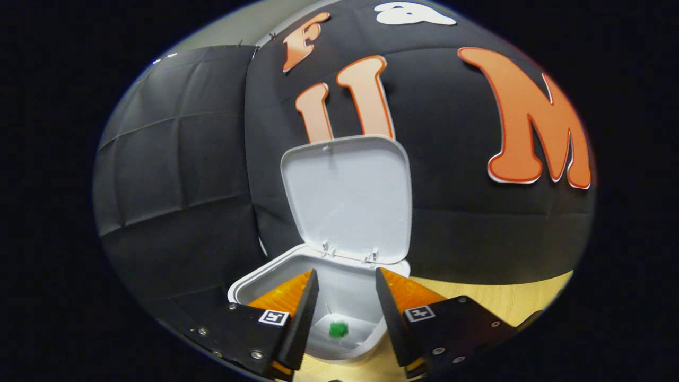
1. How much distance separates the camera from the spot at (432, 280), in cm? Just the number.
41.4
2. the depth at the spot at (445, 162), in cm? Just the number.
28.4
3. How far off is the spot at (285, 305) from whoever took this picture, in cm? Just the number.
8.6
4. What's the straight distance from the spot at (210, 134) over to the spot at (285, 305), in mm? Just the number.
609
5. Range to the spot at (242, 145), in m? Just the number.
0.543
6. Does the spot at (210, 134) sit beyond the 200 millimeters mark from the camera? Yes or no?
yes
